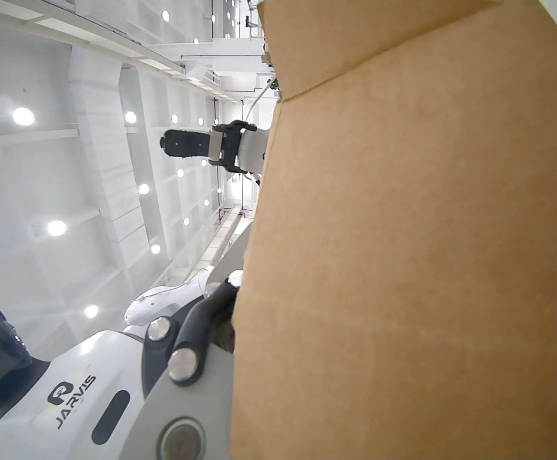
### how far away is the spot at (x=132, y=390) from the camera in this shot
0.3 m

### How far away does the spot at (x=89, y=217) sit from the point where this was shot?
3.4 m

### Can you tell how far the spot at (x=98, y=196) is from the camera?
3.5 m

